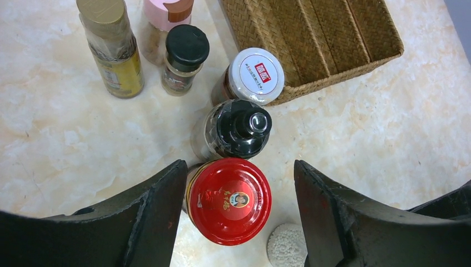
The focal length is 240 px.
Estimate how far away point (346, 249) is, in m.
0.08
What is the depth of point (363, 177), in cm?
40.3
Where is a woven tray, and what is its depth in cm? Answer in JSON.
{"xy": [331, 38], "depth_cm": 40.6}
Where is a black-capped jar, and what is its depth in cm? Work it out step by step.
Pixel: (187, 44)
Endpoints: (164, 58), (203, 62)
Size in pixels = √((203 − 164)² + (62 − 58)²) = 39 px
Real size ≈ 3.9 cm
Distance = focal length × real size / size in pixels = 240 × 3.9 / 39 = 24.0 cm
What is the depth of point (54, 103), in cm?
26.8
